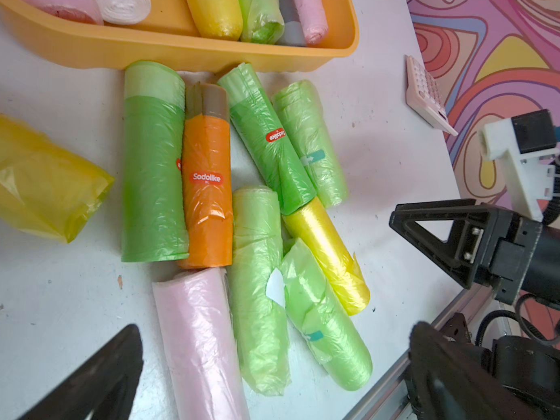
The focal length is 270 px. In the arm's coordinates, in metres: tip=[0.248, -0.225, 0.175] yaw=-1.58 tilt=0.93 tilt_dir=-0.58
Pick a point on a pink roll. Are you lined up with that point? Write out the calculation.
Pink roll: at (192, 305)
Where the gripper would land if it went straight down: (169, 304)
Offset right in the image ≈ 0.014 m
Offset up in the image ≈ -0.001 m
Image right, in the arm's axes = (cos(yaw), sin(yaw)) = (cos(-1.58), sin(-1.58)) = (-0.009, -1.000)
Image up, in the arm's axes = (-sin(yaw), cos(yaw)) = (1.000, -0.009)
Move = offset right · image right + offset up · image up = 0.014 · (-0.009, -1.000) + (-0.001) · (1.000, -0.009) = (-0.001, -0.014) m
Target = tip + move = (0.248, -0.225) + (-0.001, -0.014) = (0.247, -0.239) m
Length of the move = √((-0.001)² + (-0.014)²) = 0.014 m
Lined up (within 0.02 m)? 0.014 < 0.02, so yes
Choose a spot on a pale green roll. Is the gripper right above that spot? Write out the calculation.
Pale green roll: at (318, 316)
Where the gripper would land if it went straight down: (169, 304)
Offset right in the image ≈ 0.138 m
Offset up in the image ≈ -0.020 m
Image right, in the arm's axes = (cos(yaw), sin(yaw)) = (cos(-1.58), sin(-1.58)) = (-0.009, -1.000)
Image up, in the arm's axes = (-sin(yaw), cos(yaw)) = (1.000, -0.009)
Move = offset right · image right + offset up · image up = 0.138 · (-0.009, -1.000) + (-0.020) · (1.000, -0.009) = (-0.021, -0.138) m
Target = tip + move = (0.248, -0.225) + (-0.021, -0.138) = (0.227, -0.363) m
Length of the move = √((-0.021)² + (-0.138)²) = 0.140 m
Lined up (within 0.02 m)? 0.140 ≥ 0.02, so no
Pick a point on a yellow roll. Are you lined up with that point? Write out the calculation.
Yellow roll: at (310, 225)
Where the gripper would land if it went straight down: (169, 304)
Offset right in the image ≈ 0.135 m
Offset up in the image ≈ 0.062 m
Image right, in the arm's axes = (cos(yaw), sin(yaw)) = (cos(-1.58), sin(-1.58)) = (-0.009, -1.000)
Image up, in the arm's axes = (-sin(yaw), cos(yaw)) = (1.000, -0.009)
Move = offset right · image right + offset up · image up = 0.135 · (-0.009, -1.000) + 0.062 · (1.000, -0.009) = (0.061, -0.136) m
Target = tip + move = (0.248, -0.225) + (0.061, -0.136) = (0.309, -0.361) m
Length of the move = √(0.061² + (-0.136)²) = 0.149 m
Lined up (within 0.02 m)? 0.149 ≥ 0.02, so no
